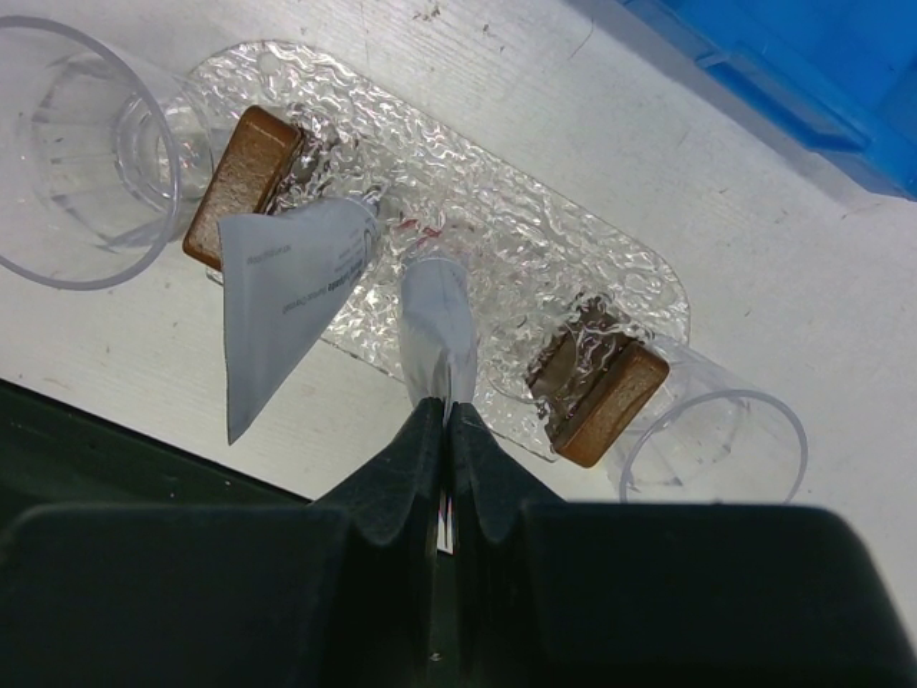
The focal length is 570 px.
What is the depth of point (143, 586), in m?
0.030
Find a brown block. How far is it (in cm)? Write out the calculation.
Location: (265, 144)
Edge pixels: (191, 257), (281, 122)
Apparent size = sqrt((281 - 191)**2 + (257 - 122)**2) = 162 px
Physical size ~ 5.9 cm
Depth = focal length * physical size / apparent size = 570 * 5.9 / 162 = 20.8 cm
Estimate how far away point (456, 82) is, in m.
0.262
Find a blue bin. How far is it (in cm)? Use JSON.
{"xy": [804, 82], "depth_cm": 21.9}
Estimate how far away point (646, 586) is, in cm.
3.0
